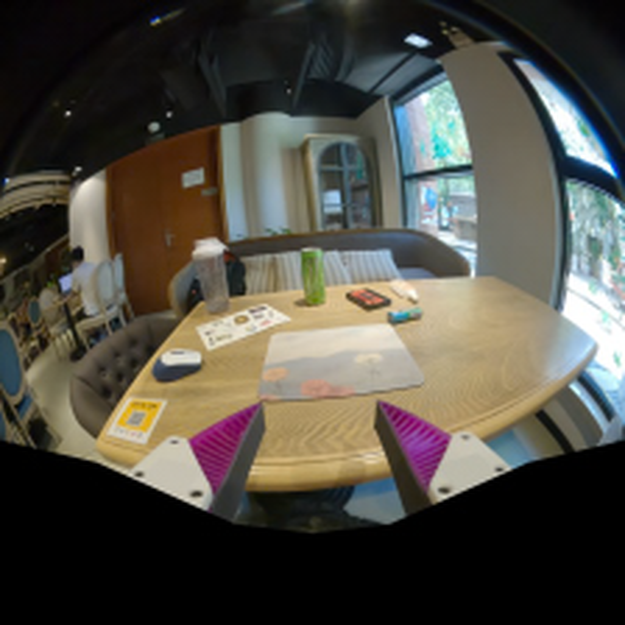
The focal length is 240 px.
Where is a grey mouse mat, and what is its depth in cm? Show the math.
Location: (341, 358)
Edge pixels: (264, 368), (411, 355)
Size in the image = √((411 − 264)² + (368 − 355)²) = 148 px
True size ≈ 26.0 cm
Distance from the camera = focal length × true size / size in the image = 240 × 26.0 / 148 = 42.2 cm
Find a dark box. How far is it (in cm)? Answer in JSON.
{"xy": [369, 297], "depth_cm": 64.8}
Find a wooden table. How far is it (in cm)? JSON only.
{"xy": [475, 364], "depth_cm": 34.7}
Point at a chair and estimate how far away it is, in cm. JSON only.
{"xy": [118, 355], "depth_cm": 66.6}
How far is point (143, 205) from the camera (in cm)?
254.2
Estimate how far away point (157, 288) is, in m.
2.969
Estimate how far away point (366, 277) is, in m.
1.412
